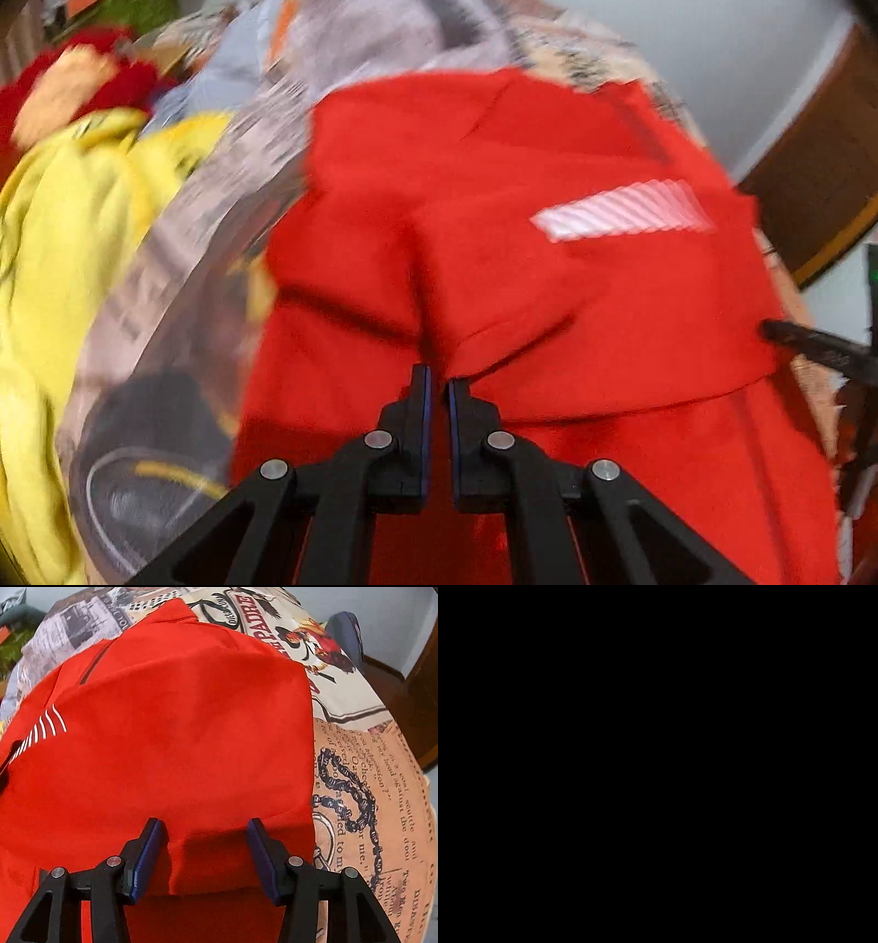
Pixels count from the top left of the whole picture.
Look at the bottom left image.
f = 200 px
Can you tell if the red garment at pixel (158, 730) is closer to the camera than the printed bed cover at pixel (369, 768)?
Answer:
yep
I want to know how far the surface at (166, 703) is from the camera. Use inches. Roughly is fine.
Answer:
about 5in
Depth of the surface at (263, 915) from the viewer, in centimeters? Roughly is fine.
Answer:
about 9cm
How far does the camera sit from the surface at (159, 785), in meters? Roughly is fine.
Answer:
about 0.12m
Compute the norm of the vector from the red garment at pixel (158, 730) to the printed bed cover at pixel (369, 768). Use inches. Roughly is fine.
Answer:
about 7in
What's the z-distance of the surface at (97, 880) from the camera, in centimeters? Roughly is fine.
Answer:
about 5cm
